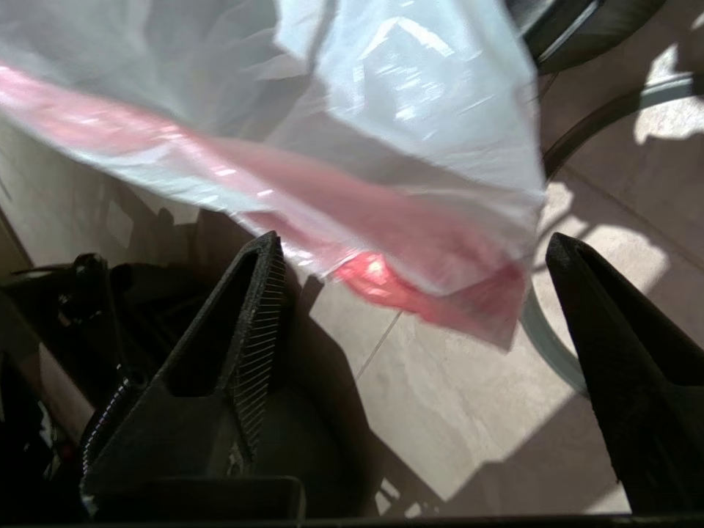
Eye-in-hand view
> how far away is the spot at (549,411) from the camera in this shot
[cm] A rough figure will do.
Roughly 40 cm.
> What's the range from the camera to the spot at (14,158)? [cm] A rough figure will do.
Roughly 93 cm.
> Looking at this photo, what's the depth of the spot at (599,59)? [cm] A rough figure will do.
Roughly 30 cm.
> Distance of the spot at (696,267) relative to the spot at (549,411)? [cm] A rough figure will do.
Roughly 17 cm.
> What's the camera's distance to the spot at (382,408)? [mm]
Roughly 521 mm.
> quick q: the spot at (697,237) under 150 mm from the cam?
Nope.
